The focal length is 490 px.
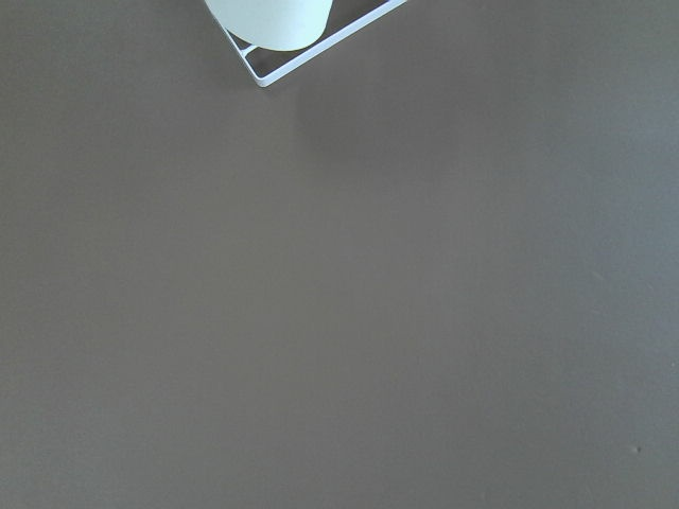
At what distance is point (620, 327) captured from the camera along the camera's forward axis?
0.353 meters

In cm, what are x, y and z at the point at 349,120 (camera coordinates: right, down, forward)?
(0.7, -9.7, 34.9)

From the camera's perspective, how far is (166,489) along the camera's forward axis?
1.089ft

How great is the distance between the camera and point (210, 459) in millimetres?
334

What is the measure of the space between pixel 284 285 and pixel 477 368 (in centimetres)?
14.7

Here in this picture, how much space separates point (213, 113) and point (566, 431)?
0.333 metres

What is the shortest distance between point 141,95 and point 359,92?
0.498ft

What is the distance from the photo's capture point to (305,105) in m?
0.348

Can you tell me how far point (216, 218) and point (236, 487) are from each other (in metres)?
0.183

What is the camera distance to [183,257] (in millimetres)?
340

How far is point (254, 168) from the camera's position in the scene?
13.54 inches

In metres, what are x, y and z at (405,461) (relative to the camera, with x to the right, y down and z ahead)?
(0.045, 0.142, 0.341)

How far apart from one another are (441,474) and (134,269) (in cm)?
25.5

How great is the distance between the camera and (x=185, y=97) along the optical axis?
1.129 ft

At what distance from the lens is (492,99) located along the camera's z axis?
35.5 cm

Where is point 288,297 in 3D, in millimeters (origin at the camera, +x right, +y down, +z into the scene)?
(-36, 28, 342)

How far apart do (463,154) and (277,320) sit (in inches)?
6.94

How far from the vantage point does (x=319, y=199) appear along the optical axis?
34.6cm

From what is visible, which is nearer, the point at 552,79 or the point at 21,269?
the point at 21,269
